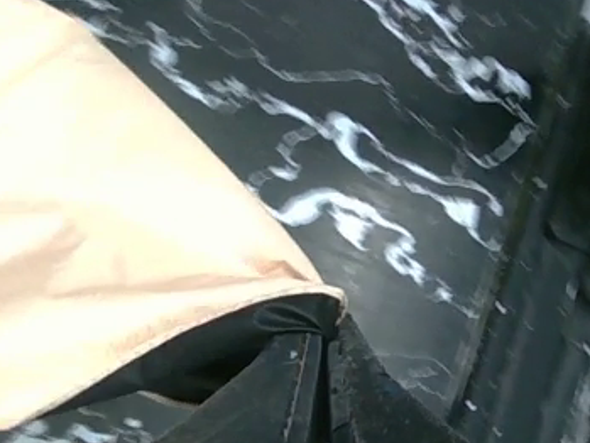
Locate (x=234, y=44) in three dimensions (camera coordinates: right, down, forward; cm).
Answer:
(-3.1, -9.1, 37.8)

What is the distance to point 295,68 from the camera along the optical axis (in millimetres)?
382

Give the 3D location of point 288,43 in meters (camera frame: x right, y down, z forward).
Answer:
(-0.003, -0.093, 0.383)

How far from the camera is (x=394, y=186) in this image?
0.384 meters

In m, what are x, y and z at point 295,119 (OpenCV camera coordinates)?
(0.001, -0.053, 0.379)

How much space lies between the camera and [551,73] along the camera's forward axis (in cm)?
41.0

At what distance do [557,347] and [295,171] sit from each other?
171mm

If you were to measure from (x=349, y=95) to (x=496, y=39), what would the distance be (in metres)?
0.094

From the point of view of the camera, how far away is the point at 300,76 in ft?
1.254

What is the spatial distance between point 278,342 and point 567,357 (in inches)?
12.66

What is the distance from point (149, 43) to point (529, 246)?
8.95 inches

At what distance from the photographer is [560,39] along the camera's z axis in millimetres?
414

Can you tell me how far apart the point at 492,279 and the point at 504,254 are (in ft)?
0.051

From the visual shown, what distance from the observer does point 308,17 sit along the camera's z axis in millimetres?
387

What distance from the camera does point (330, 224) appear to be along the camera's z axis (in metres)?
0.375

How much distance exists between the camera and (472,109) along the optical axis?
399mm

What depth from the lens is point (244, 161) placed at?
371 mm

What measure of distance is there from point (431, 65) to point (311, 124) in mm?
77
